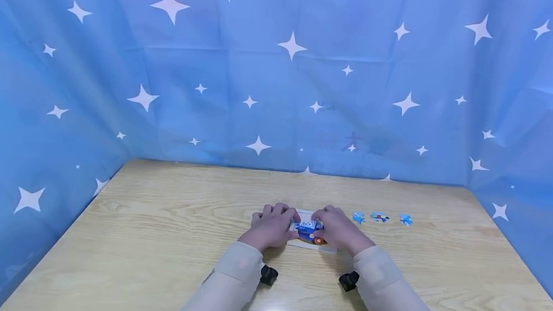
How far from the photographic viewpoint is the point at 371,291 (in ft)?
1.30

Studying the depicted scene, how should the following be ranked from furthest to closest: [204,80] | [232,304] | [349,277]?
[204,80] > [349,277] > [232,304]

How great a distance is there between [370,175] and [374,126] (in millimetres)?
174

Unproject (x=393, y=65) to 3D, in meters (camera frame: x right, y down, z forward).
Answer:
(0.253, -0.216, 0.552)

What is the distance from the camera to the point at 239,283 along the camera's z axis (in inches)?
15.81

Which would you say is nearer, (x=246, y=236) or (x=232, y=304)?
(x=232, y=304)

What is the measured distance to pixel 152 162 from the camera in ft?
2.42

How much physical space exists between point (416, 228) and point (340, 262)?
0.23 metres

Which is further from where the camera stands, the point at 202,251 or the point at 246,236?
the point at 202,251

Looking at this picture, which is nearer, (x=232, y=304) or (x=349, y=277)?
(x=232, y=304)

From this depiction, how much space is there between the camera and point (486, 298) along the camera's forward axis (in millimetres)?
473

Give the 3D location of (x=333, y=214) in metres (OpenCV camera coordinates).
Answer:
(0.116, 0.133, 0.518)

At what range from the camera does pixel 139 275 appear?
1.568ft

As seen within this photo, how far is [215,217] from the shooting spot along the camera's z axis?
23.79 inches

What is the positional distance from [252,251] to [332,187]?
34.1cm

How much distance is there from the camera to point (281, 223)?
524 mm

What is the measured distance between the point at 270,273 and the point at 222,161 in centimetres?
37.4

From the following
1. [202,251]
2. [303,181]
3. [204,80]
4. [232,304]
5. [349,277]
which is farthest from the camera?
[303,181]

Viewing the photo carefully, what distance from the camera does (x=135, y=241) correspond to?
0.53m

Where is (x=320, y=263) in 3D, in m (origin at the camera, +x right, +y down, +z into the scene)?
(0.089, 0.244, 0.517)

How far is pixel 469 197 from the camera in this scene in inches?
27.84

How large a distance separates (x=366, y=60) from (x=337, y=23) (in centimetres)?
10.2

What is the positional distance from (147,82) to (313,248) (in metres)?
0.52
